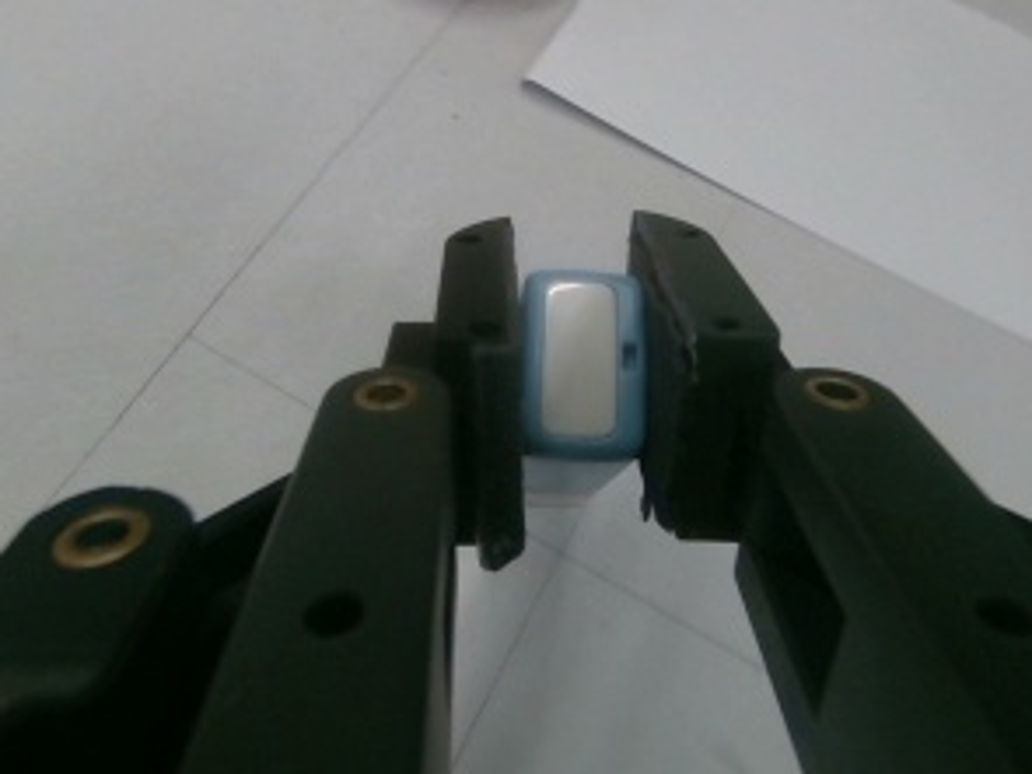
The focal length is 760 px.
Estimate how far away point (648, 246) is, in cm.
10.7
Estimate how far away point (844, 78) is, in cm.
21.3
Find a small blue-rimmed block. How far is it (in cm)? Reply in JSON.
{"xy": [582, 306], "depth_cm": 10.3}
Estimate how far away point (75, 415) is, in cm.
15.3
